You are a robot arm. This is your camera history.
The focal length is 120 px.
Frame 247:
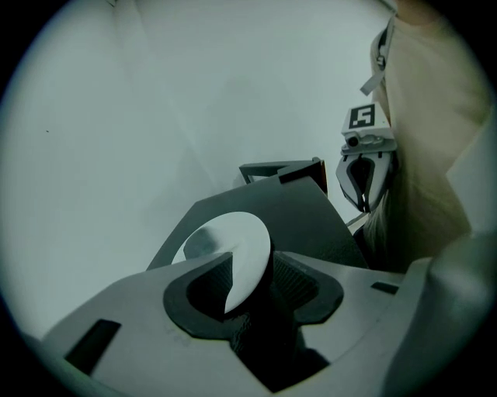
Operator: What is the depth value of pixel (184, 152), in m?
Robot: ~0.483 m
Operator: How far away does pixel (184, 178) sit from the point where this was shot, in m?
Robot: ~0.486 m
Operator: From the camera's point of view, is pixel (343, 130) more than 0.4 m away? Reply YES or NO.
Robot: NO
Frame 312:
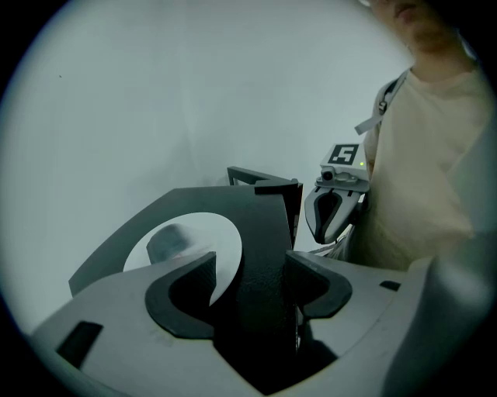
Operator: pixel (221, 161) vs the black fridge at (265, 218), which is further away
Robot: Pixel (221, 161)
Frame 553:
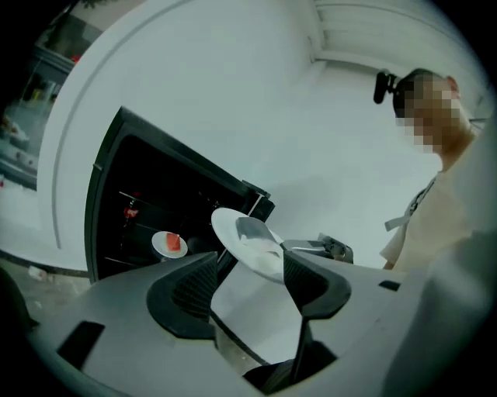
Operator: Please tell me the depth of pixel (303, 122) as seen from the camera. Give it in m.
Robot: ~0.719 m
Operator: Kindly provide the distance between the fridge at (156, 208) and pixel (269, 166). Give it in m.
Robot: ~0.670 m
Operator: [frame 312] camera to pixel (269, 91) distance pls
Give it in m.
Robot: ~0.447 m
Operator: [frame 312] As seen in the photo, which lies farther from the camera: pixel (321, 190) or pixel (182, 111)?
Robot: Pixel (182, 111)
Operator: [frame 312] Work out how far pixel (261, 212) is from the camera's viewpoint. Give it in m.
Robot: ~0.199 m
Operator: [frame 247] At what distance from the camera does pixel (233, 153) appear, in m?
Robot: ~0.546 m
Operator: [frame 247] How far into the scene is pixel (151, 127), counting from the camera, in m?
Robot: ~0.350 m
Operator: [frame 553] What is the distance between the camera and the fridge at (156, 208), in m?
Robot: ~0.405 m
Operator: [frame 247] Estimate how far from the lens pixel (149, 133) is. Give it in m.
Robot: ~0.342 m
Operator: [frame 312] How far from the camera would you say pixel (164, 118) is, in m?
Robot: ~0.382 m
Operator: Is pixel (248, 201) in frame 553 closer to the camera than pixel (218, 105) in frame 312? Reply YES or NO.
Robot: YES
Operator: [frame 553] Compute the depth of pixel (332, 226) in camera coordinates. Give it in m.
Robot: ~0.530 m
